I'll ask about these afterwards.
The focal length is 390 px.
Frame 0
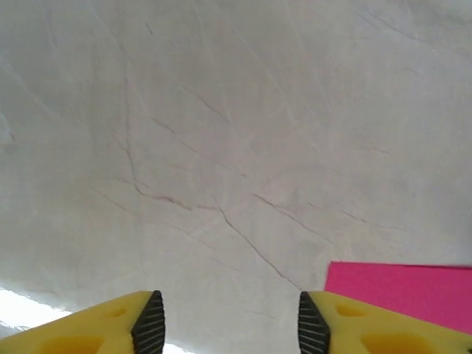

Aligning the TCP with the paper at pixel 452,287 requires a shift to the right.
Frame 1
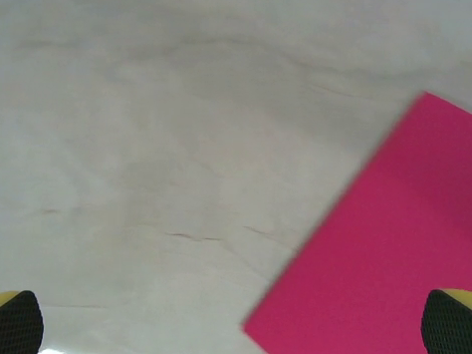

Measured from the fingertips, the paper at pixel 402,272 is 18.5 centimetres away.
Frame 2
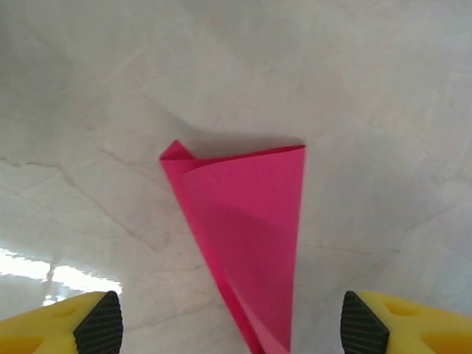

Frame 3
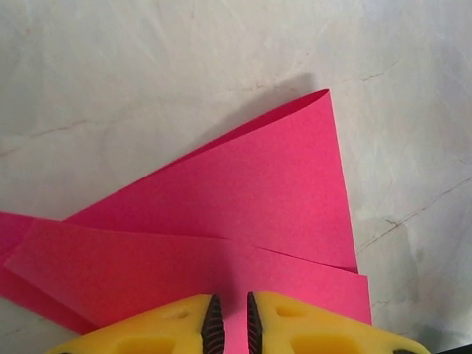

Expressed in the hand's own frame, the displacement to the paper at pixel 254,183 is 0.6 centimetres right, 2.8 centimetres up and 1.3 centimetres forward.
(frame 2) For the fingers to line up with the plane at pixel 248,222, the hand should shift 1.0 centimetres right.
